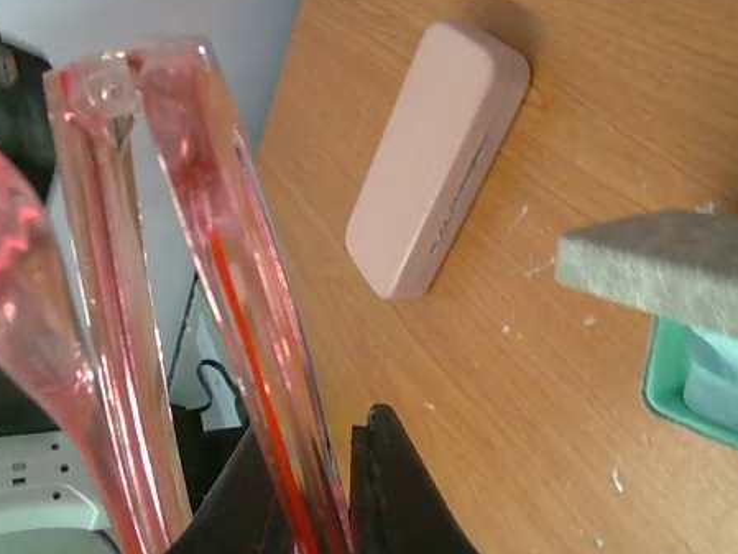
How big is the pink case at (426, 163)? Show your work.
Physical size ~ 16.5 cm
Edges: (369, 283), (489, 34)
Apparent size = sqrt((489 - 369)**2 + (283 - 34)**2) = 276 px
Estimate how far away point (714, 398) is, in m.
0.238
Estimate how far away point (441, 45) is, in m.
0.355
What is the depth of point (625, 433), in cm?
27.7
